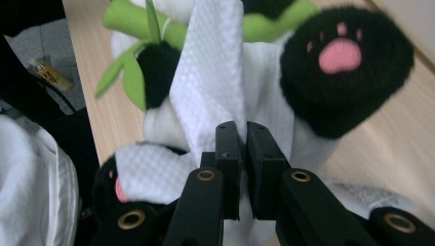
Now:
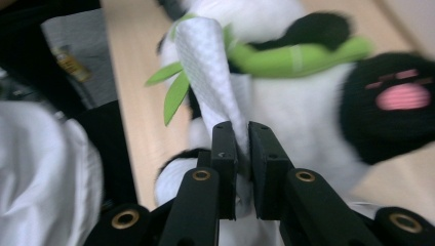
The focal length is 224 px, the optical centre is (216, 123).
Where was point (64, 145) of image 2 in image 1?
[32, 155]
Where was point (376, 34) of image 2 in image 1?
hidden
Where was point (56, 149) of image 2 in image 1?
[24, 160]
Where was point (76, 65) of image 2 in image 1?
[57, 74]
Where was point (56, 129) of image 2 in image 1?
[24, 139]
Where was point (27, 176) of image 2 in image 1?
out of view
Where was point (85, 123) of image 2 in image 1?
[59, 131]
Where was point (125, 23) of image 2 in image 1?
[87, 21]
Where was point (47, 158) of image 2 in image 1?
[14, 170]
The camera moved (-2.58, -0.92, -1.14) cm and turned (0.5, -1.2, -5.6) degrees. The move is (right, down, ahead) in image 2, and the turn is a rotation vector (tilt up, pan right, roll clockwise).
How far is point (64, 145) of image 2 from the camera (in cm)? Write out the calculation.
Match in image 1: (32, 155)
Lens distortion: small
With the camera's turn undone = (32, 155) rotated by (-0.5, 1.2, 5.6) degrees = (37, 139)
Disparity in x = 37 - 64 = -27 px
Pixels from centre = 37 - 216 = -179 px
Depth = (focal length × move right - pixels from centre × move ahead) / disparity = (224 × (-2.58) - (-179) × (-1.14)) / (-27) = (-577.92 - 204.06) / (-27) = -781.98 / (-27) = 29.0 cm
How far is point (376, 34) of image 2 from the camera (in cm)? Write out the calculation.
Match in image 1: hidden, so can't triangulate
Depth ≈ 26.5 cm
